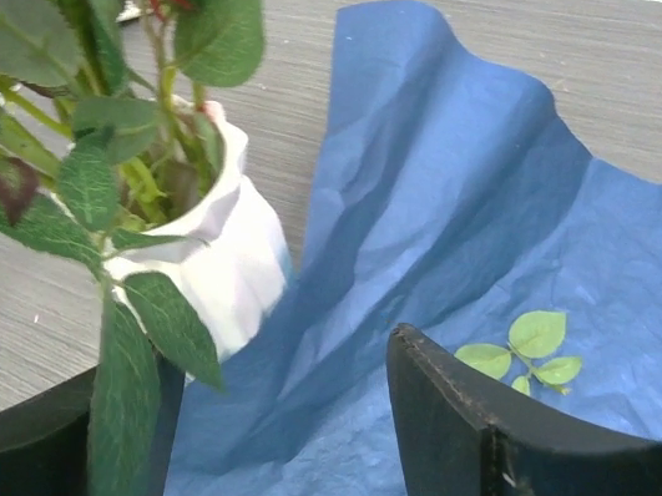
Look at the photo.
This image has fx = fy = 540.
Query: distance from the point at (516, 439) to the point at (463, 71) (inches)? Reply in plain English.
Result: They're about 12.2in apart.
Query: Estimate the distance from the camera to the point at (591, 269). Give it in inches. Reply in plain English.
Result: Roughly 16.1in.
Query: What is the distance between the camera and the point at (468, 187) (inches)? Reply in plain English.
Result: 13.2in from the camera.
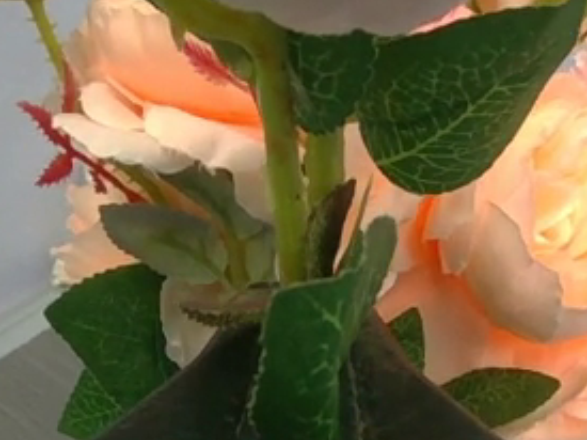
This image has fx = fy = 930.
Query: distance from the point at (3, 336) to the point at (20, 289) (inches)? Reply in plain English.
Result: They're about 2.8in apart.
Query: Estimate the distance from the camera to the point at (342, 353). Give it in inches. Reply in plain English.
Result: Roughly 4.3in.
Query: What is the distance between the camera and the point at (109, 338) (inches)? Reply in plain English.
Result: 7.4in from the camera.
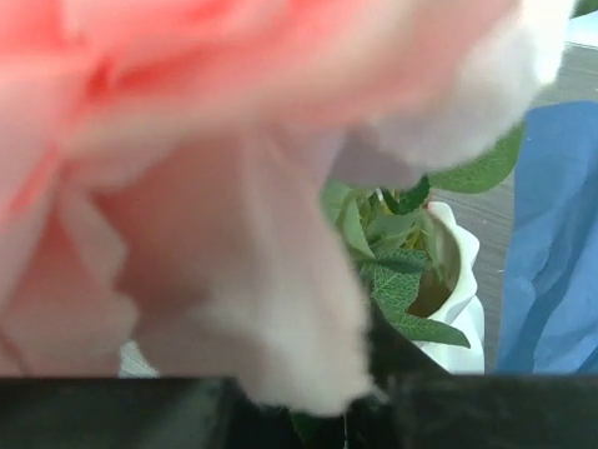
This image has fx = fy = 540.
Query: distance from the point at (445, 250) to the point at (105, 432) (inches)? Reply in plain English.
Result: They're about 6.7in apart.
Query: Estimate the distance from the camera to the point at (441, 448). Give it in inches. Reply in plain English.
Result: Roughly 1.2in.
Query: What is the distance between the camera and the point at (195, 45) (inches)? Reply in plain English.
Result: 2.0in from the camera.
